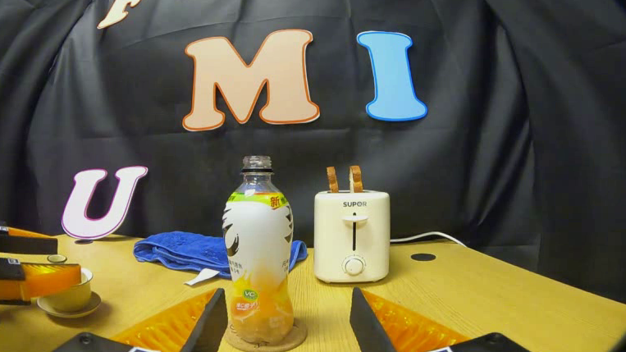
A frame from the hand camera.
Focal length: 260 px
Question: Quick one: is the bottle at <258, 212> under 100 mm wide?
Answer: Yes

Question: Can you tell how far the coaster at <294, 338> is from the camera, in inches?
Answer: ~9.8 in

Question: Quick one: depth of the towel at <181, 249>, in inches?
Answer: ~19.9 in

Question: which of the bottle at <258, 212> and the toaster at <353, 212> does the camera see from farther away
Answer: The toaster

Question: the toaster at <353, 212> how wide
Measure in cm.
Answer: ~12.6 cm

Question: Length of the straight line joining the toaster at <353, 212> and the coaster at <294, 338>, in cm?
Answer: ~23.4 cm

